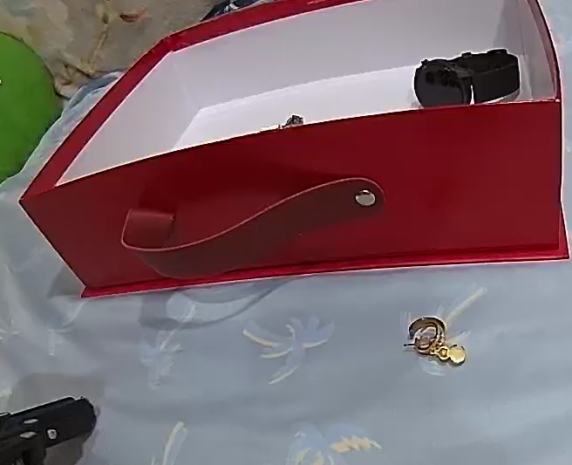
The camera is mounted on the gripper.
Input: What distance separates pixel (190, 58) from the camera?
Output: Roughly 50.4 centimeters
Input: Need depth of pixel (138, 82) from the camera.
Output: Roughly 46.1 centimeters
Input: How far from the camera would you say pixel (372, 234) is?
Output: Roughly 28.1 centimeters
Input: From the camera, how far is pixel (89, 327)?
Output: Roughly 35.1 centimeters
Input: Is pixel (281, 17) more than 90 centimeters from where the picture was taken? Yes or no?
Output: No
